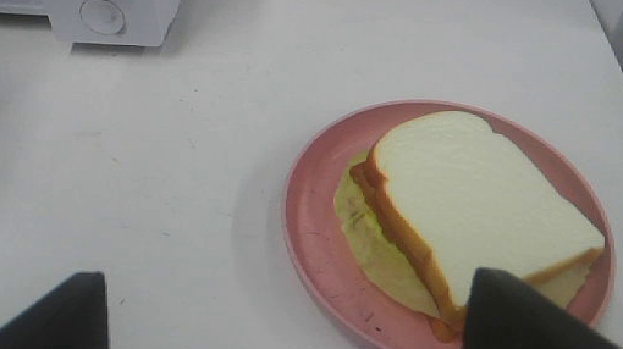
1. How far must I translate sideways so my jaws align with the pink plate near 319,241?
28 millimetres right
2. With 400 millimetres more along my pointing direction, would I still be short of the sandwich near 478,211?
No
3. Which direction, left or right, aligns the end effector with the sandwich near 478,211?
Right
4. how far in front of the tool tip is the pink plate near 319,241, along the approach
Roughly 262 millimetres
